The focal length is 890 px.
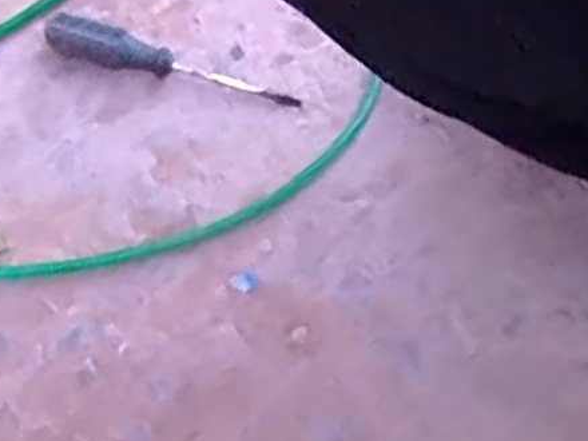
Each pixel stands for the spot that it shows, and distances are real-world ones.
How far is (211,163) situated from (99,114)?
92mm

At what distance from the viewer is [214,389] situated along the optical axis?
58.0cm

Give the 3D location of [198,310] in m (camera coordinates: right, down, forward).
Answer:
(-0.065, 0.061, 0.599)

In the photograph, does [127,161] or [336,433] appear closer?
[336,433]

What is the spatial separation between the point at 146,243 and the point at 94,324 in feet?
0.221

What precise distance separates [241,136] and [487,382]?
0.810 ft

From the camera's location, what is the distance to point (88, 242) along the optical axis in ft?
2.013

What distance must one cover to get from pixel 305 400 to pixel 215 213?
5.82 inches

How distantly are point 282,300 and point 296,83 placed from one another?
172 mm

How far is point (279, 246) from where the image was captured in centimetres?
62.0

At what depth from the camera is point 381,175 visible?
0.647 m

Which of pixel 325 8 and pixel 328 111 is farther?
pixel 328 111

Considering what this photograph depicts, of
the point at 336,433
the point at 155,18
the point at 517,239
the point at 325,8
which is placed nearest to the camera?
the point at 325,8

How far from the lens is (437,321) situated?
0.601 m

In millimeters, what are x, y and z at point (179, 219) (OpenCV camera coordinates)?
(-81, 0, 626)

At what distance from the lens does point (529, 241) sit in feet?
2.065

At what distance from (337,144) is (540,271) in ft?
0.547

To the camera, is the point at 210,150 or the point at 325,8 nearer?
the point at 325,8

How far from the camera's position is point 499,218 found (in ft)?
2.091

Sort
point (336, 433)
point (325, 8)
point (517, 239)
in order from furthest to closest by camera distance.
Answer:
point (517, 239) > point (336, 433) > point (325, 8)

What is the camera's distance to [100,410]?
22.41 inches

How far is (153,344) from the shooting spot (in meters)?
0.588

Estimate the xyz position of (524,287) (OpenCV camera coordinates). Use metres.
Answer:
(0.156, 0.046, 0.614)
